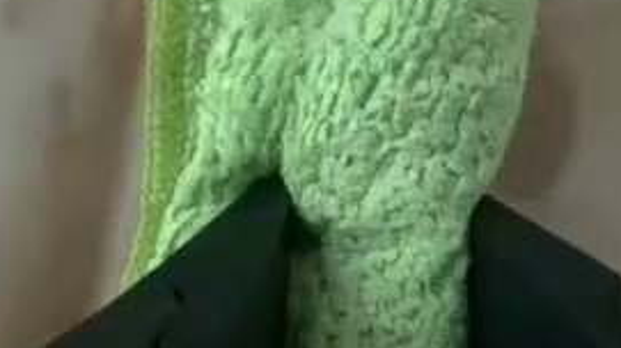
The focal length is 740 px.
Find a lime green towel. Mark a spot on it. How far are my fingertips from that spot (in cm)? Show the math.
Where the fingertips would meet: pixel (377, 221), depth ≈ 11.0 cm
Lime green towel: pixel (340, 42), depth ≈ 9.0 cm
Forward = object depth − fingertip depth = 9.0 − 11.0 = -2.0 cm
Right of the fingertips ≈ -0.6 cm
Down from the fingertips ≈ -2.5 cm
Distance = √(forward² + right² + down²) = √((-2.0)² + (-0.6)² + (-2.5)²) = 3.3 cm
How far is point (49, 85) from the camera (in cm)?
9.9
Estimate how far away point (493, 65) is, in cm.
8.9
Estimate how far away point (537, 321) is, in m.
0.073
